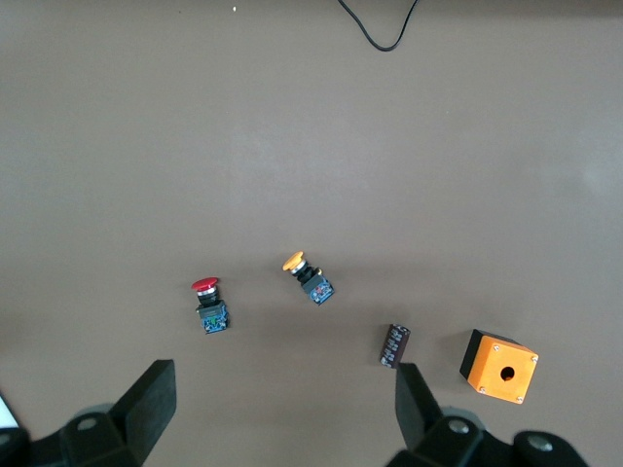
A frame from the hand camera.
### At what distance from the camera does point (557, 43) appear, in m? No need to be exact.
About 0.56 metres

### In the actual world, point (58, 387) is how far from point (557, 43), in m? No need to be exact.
About 0.93 metres

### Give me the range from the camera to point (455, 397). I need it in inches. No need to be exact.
About 24 inches

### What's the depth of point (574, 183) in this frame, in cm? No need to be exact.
About 58 centimetres

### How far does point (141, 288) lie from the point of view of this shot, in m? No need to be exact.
About 0.58 metres

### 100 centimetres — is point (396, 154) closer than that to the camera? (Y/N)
Y

